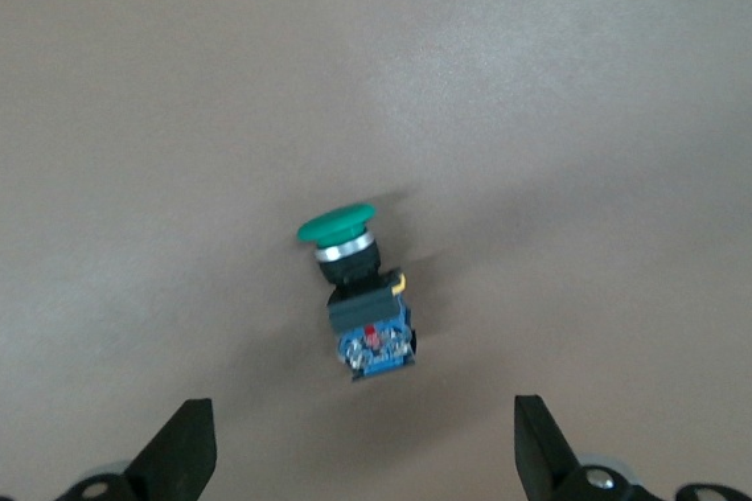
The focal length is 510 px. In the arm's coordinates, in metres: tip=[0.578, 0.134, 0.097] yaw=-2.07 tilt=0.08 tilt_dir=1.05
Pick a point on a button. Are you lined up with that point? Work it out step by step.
Button: at (360, 294)
Going straight down, the gripper lands at: (386, 328)
Error right in the image ≈ -0.011 m
Error up in the image ≈ 0.017 m
Image right, in the arm's axes = (cos(yaw), sin(yaw)) = (cos(-2.07), sin(-2.07)) = (-0.479, -0.878)
Image up, in the arm's axes = (-sin(yaw), cos(yaw)) = (0.878, -0.479)
Move = error right · image right + error up · image up = -0.011 · (-0.479, -0.878) + 0.017 · (0.878, -0.479) = (0.020, 0.002) m
Goal = tip + move = (0.578, 0.134) + (0.020, 0.002) = (0.598, 0.136) m
Distance to move = √(0.020² + 0.002²) = 0.02010 m
Lined up (within 0.02 m)? 0.02010 ≥ 0.02, so no
